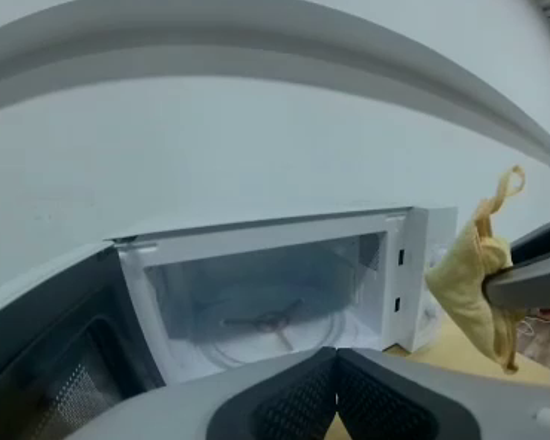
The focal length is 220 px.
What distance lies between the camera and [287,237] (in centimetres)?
22.8

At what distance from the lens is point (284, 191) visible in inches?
24.84

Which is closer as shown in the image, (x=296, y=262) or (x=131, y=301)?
(x=131, y=301)

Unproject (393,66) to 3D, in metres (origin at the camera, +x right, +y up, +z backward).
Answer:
(0.386, 0.568, -0.651)

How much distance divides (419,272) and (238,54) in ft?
2.24

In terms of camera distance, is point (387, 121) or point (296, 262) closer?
point (296, 262)

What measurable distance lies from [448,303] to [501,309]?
4.2 cm

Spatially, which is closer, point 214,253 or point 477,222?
point 477,222

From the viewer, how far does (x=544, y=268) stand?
7.2 centimetres

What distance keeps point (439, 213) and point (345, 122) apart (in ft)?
1.61

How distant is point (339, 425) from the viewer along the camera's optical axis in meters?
0.20

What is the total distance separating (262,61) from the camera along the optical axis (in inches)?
22.78

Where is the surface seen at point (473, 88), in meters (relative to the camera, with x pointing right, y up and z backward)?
(0.790, 0.598, -0.647)

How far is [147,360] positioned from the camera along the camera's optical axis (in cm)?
18.1

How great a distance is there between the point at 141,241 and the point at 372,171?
2.208ft

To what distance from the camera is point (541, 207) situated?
1.06 m

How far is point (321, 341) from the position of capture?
1.005 feet

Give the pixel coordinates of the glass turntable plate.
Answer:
(248, 318)
